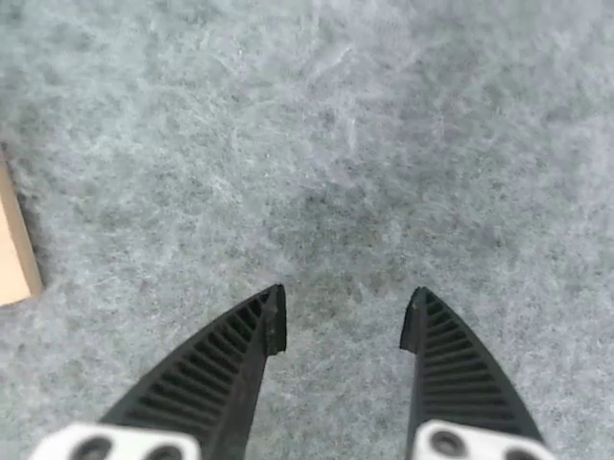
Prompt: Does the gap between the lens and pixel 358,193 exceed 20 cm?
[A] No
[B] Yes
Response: A

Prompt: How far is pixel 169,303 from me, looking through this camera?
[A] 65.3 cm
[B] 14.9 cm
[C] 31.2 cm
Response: B

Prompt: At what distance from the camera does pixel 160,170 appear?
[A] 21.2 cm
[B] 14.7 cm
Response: B

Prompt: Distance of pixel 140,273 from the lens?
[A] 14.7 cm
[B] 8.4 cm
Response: A

